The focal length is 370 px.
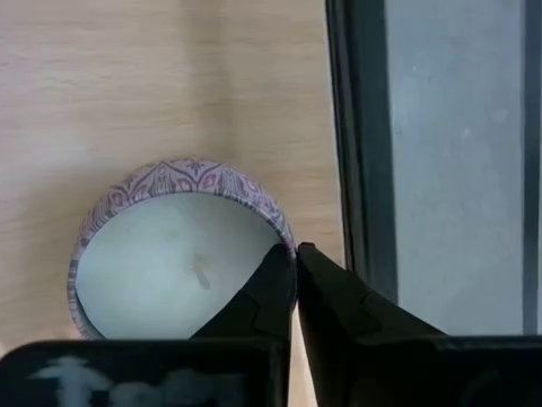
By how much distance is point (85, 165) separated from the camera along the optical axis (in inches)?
4.74

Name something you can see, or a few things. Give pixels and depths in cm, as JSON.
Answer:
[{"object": "patterned candle", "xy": [183, 266], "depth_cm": 10.7}]

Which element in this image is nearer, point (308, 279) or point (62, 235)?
point (308, 279)

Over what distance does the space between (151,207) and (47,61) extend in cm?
5.9

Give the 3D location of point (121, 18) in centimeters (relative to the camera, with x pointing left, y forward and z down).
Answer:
(4.7, 11.5, -5.8)

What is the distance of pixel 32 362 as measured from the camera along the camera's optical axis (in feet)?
0.115

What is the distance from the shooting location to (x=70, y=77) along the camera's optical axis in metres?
0.115

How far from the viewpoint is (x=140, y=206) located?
0.101 m

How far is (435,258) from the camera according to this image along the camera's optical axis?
0.931m

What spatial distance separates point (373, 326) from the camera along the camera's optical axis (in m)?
0.062

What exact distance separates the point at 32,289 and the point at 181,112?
0.079m

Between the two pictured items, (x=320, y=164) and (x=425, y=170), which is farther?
(x=425, y=170)

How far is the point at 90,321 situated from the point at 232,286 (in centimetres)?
4.1

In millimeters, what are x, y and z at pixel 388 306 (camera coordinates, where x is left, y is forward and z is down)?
(-22, 69, 19)

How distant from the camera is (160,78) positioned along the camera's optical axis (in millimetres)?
121

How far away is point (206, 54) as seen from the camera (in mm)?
123

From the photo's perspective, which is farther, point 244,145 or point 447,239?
point 447,239

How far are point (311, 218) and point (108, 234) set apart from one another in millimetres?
74
